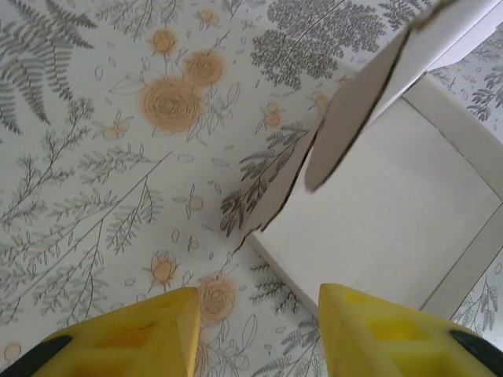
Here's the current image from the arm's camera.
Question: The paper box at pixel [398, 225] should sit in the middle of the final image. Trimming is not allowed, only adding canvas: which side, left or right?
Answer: right

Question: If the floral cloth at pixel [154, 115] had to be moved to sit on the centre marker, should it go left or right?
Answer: right

